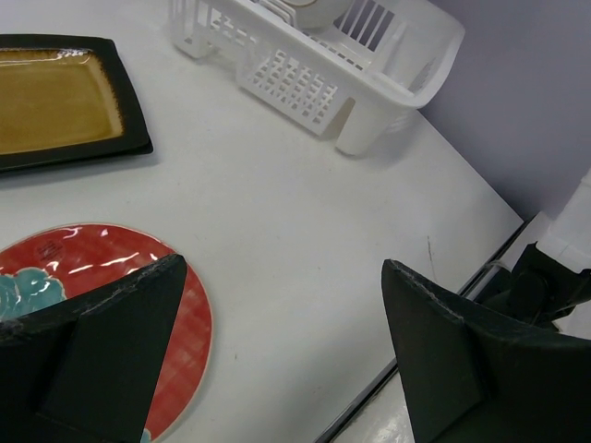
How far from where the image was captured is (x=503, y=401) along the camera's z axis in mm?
65

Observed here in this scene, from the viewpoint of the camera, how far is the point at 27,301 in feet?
1.032

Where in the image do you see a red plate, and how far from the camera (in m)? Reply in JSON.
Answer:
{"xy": [83, 249], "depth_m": 0.347}

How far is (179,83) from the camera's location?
52.3 centimetres

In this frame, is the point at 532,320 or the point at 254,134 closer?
the point at 532,320

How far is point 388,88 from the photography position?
435 mm

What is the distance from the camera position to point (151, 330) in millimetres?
117

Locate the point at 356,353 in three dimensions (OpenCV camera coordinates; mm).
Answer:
(69, 144, 407)

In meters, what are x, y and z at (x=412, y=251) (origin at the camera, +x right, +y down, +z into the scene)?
(0.165, 0.037, 0.510)

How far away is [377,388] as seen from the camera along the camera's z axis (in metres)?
0.395

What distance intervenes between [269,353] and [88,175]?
282 millimetres

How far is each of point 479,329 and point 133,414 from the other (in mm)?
97

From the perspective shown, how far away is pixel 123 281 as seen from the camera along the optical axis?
0.110 m

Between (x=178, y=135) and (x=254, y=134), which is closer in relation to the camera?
(x=178, y=135)

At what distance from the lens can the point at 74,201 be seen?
386 millimetres

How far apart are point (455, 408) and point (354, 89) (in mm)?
417

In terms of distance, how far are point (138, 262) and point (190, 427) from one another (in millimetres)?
161

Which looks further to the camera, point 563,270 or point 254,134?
point 254,134
